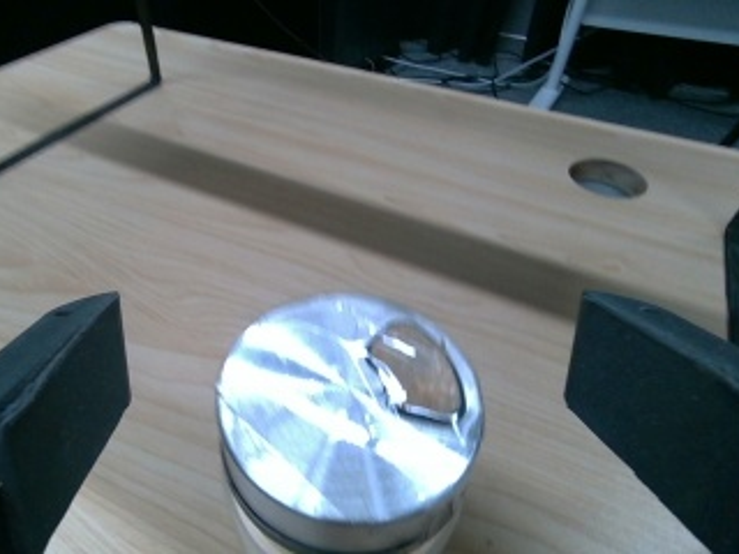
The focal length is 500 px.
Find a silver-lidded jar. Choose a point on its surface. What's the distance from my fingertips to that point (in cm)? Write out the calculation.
Where the fingertips would meet: at (336, 306), depth ≈ 11.2 cm
Silver-lidded jar: at (347, 425), depth ≈ 9.4 cm
Forward = object depth − fingertip depth = 9.4 − 11.2 = -1.8 cm
Right of the fingertips ≈ 0.1 cm
Down from the fingertips ≈ 2.1 cm
Distance = √(forward² + right² + down²) = √((-1.8)² + 0.1² + 2.1²) = 2.8 cm
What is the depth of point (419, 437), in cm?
9.2
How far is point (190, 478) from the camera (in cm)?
19.5
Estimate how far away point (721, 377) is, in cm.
6.5
